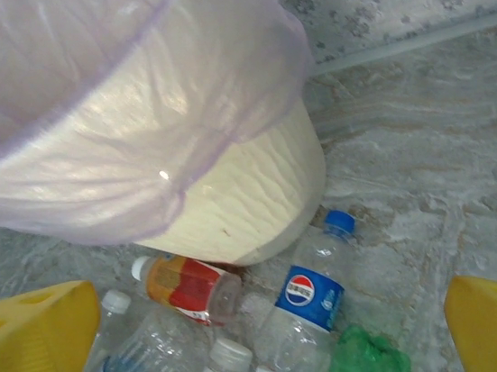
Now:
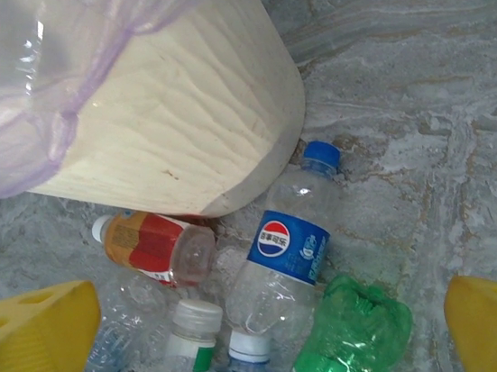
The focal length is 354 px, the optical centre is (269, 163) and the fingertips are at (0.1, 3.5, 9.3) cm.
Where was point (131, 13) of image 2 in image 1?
[236, 130]
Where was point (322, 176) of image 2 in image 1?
[339, 239]
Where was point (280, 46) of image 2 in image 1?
[312, 132]
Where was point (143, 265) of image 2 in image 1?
[182, 304]
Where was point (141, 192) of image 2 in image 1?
[199, 244]
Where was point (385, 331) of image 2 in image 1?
out of view
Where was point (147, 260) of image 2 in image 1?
[186, 300]
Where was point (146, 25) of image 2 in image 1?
[243, 137]
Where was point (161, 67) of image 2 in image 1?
[241, 159]
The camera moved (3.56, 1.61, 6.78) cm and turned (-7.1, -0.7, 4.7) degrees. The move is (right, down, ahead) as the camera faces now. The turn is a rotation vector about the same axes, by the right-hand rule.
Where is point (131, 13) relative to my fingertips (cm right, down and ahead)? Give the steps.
In image 1: (236, 130)
Lens distortion: small
With the camera's turn undone = (236, 130) rotated by (7.1, 0.7, -4.7) degrees = (235, 88)
Disparity in x = 235 - 131 = 104 px
Pixels from centre = 235 - 269 = -34 px
Depth = (focal length * move right - pixels from centre * move ahead) / disparity = (354 * 3.56 - (-34) * 6.78) / 104 = (1260.24 - (-230.52)) / 104 = 1490.76 / 104 = 14.3 cm
Right of the camera = (x - centre x) * depth / focal length = (131 - 269) * 14.3 / 354 = -5.6 cm
Down from the camera = (y - centre y) * depth / focal length = (13 - 163) * 14.3 / 354 = -6.1 cm
From the fingertips = (right, down, depth) - fingertips = (-5.6, -6.1, 14.3) - (0.1, 3.5, 9.3) = (-5.7, -9.6, 5.0) cm
Between the fingers? no
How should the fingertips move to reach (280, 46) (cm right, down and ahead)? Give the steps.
In image 1: (312, 132)
Lens distortion: small
With the camera's turn undone = (312, 132) rotated by (7.1, 0.7, -4.7) degrees = (313, 83)
Disparity in y = 83 - 46 = 37 px
Pixels from centre = 83 - 163 = -80 px
Depth = (focal length * move down - pixels from centre * move ahead) / disparity = (354 * 1.61 - (-80) * 6.78) / 37 = (569.94 - (-542.4)) / 37 = 1112.34 / 37 = 30.1 cm
Right of the camera = (x - centre x) * depth / focal length = (280 - 269) * 30.1 / 354 = 0.9 cm
Down from the camera = (y - centre y) * depth / focal length = (46 - 163) * 30.1 / 354 = -9.9 cm
From the fingertips = (right, down, depth) - fingertips = (0.9, -9.9, 30.1) - (0.1, 3.5, 9.3) = (0.8, -13.4, 20.8) cm
Between the fingers? no
